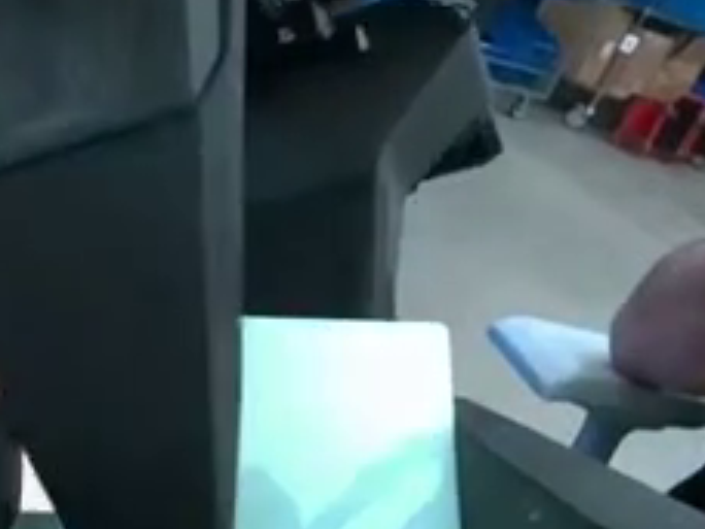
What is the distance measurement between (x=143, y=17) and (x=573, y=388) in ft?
2.647

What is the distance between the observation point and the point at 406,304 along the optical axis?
291.5 centimetres

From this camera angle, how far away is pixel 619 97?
5.972 metres

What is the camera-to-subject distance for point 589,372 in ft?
2.812

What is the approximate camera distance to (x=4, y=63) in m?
0.080

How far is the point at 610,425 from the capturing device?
0.917 m

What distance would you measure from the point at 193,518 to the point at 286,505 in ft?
0.062

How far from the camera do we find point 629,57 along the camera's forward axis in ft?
19.326

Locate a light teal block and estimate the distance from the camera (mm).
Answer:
(304,499), 100 mm

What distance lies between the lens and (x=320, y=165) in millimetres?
140

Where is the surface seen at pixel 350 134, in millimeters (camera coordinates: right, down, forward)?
(-1, -18, 142)

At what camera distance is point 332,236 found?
0.135 meters

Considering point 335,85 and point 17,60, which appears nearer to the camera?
point 17,60

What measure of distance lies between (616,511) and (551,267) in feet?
12.197

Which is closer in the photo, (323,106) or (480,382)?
(323,106)

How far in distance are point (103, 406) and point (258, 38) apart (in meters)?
0.086

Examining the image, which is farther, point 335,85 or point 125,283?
point 335,85

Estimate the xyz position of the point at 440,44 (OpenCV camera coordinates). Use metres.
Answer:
(0.012, -0.032, 0.151)
